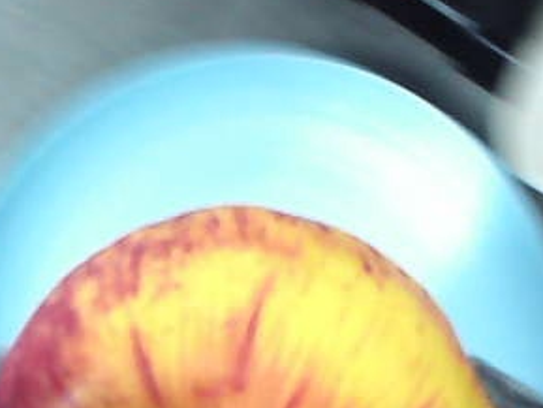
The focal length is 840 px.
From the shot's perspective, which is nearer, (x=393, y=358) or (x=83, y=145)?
(x=393, y=358)

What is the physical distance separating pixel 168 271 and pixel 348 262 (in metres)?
0.02

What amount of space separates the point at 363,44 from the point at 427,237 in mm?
72

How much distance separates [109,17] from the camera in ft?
1.03

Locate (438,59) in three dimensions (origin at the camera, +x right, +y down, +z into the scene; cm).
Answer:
(5.5, -4.8, 28.5)

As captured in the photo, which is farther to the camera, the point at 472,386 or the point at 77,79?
the point at 77,79

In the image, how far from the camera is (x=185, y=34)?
0.31 meters

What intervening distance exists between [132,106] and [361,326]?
0.20 m

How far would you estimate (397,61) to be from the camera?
28.7 cm

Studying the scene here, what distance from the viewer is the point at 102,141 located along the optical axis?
28.3 cm

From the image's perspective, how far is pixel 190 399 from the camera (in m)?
0.09

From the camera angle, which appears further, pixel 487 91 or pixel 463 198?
pixel 487 91

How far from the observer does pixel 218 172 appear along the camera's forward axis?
11.17 inches

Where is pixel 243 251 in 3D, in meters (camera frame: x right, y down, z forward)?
(-0.003, 0.005, 0.096)

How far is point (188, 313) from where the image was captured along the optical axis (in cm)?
9.1

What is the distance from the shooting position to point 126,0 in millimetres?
316

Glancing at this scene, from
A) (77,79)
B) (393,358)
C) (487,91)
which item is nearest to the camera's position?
(393,358)

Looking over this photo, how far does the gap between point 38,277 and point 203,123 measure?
76 mm

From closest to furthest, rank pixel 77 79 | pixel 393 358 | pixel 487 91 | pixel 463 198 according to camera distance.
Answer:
pixel 393 358 < pixel 463 198 < pixel 487 91 < pixel 77 79

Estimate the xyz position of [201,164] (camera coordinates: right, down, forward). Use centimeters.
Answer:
(-2.3, -1.3, 28.5)

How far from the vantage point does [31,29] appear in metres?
0.32

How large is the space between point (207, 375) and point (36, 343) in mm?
22
